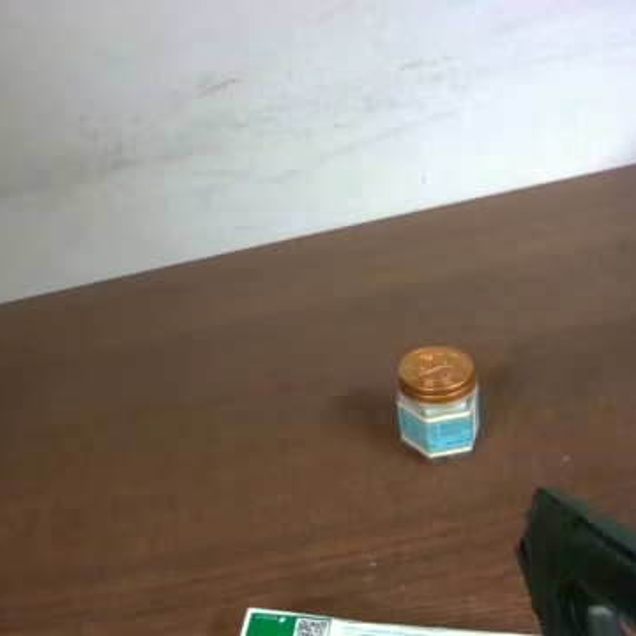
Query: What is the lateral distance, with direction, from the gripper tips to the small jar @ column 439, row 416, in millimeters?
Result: right: 99 millimeters
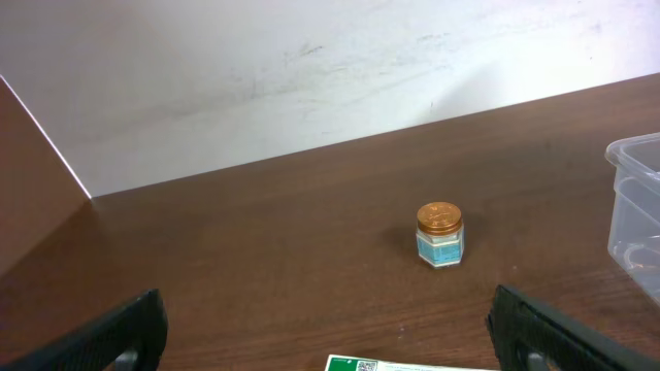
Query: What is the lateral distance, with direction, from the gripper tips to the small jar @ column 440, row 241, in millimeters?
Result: right: 99 millimeters
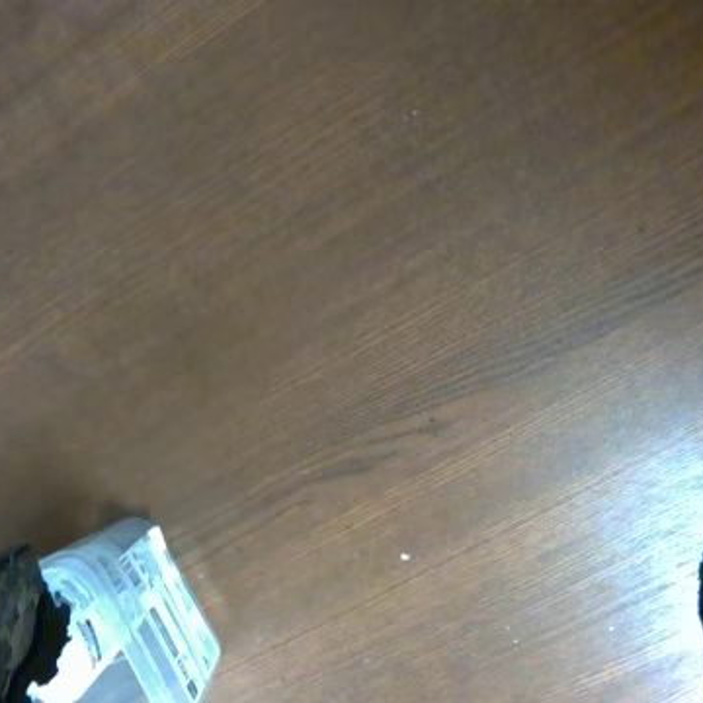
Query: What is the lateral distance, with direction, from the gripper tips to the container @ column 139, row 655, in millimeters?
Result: left: 104 millimeters
